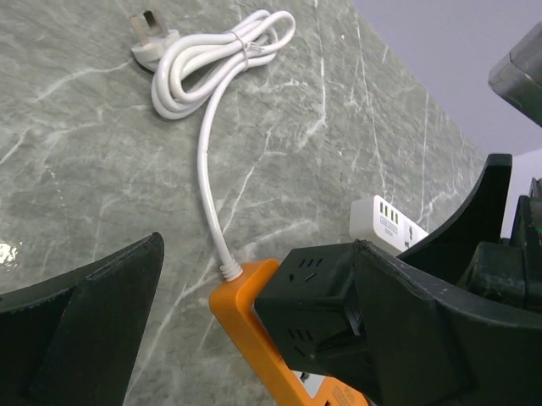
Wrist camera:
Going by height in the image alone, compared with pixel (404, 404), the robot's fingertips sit higher.
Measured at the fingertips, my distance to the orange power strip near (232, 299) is 3.1 in.
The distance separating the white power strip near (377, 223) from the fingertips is 9.0 in.
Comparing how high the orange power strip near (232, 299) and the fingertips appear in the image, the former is lower.
